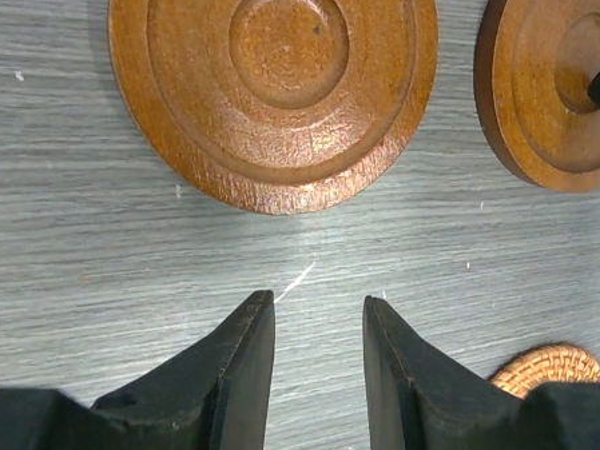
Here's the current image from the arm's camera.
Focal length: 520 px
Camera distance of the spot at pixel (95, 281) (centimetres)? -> 17.4 centimetres.
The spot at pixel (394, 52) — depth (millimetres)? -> 182 millimetres.
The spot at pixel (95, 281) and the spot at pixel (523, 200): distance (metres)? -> 0.179 metres.
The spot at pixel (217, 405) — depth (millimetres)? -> 75 millimetres.
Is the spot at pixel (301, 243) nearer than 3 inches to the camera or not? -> No.
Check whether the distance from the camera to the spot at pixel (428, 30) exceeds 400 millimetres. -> No.
